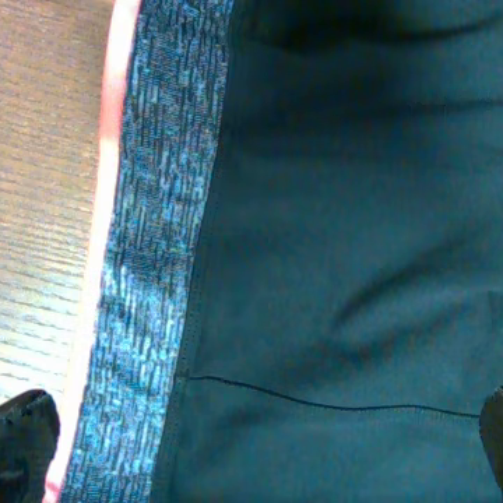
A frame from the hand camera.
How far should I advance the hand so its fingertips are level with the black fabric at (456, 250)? Approx. 12.4 centimetres.
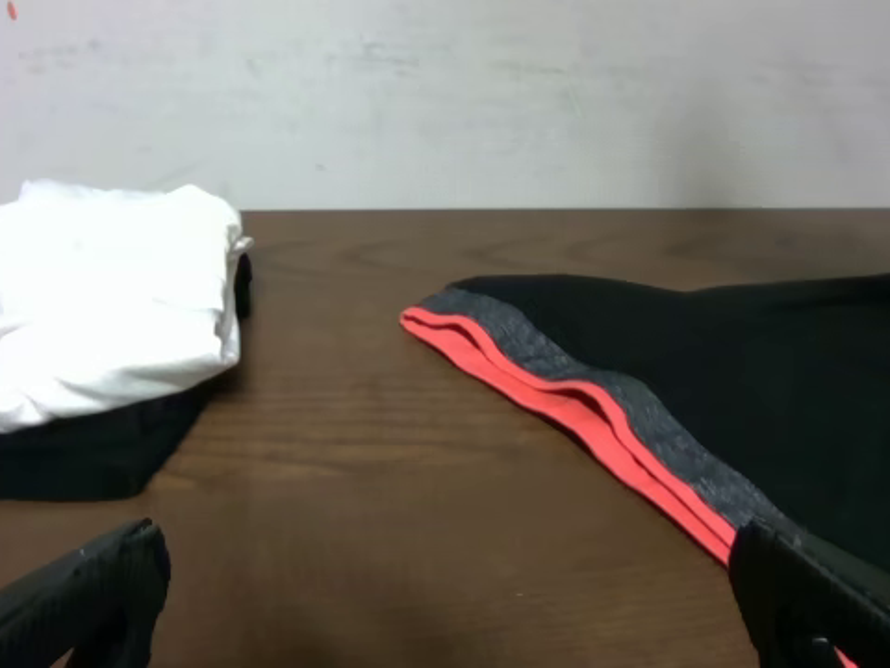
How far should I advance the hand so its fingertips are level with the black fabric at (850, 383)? Approx. 29.2 centimetres.
